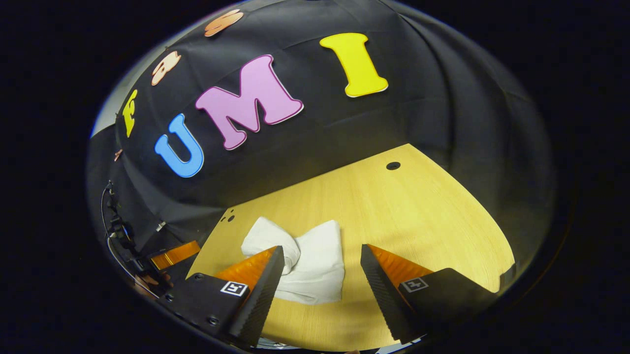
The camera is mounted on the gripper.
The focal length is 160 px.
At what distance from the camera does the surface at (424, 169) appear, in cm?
approx. 42.3 centimeters
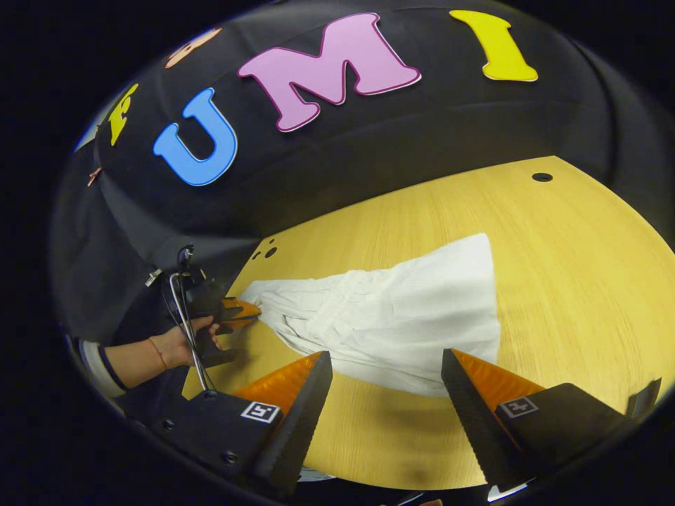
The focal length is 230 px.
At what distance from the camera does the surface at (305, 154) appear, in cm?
approx. 56.0 centimeters
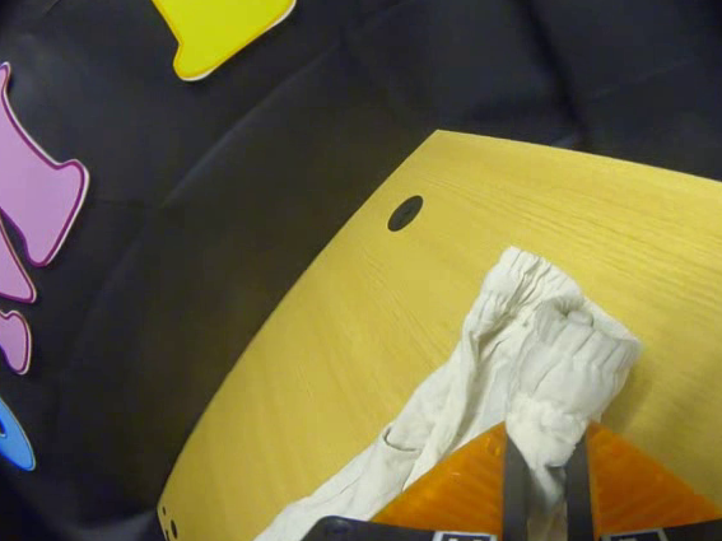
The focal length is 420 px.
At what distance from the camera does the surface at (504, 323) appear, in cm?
approx. 19.7 centimeters
